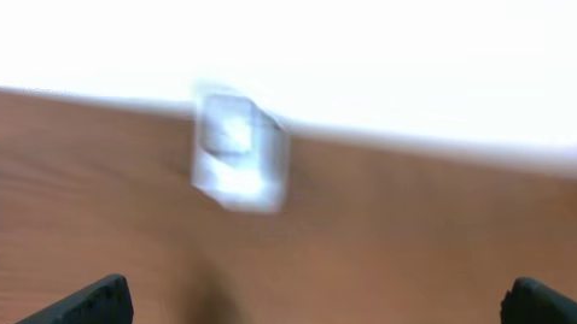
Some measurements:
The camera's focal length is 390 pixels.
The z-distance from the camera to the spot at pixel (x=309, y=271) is 0.554 m.
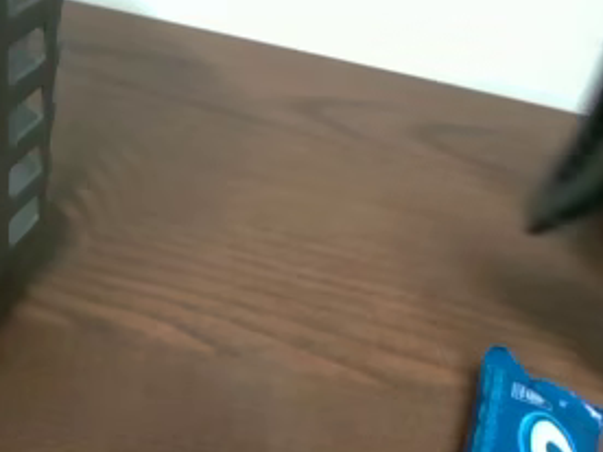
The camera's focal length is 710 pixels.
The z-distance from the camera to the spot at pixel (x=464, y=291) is 0.371 m.
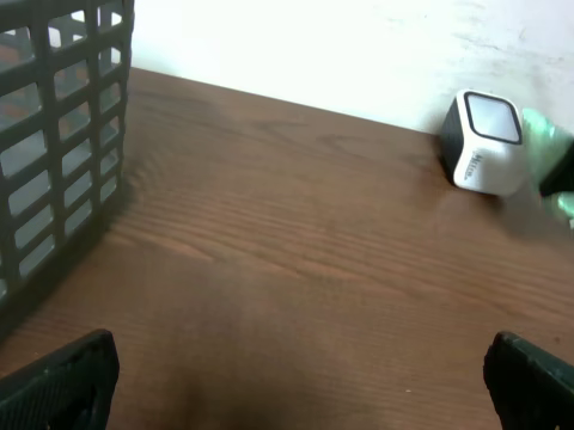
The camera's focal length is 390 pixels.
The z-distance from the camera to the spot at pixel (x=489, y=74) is 0.536 m.
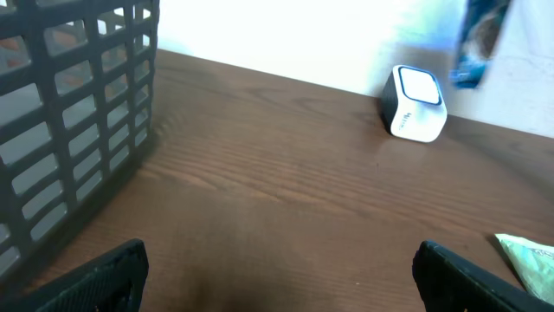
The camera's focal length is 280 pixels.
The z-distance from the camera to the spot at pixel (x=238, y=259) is 0.250 m.
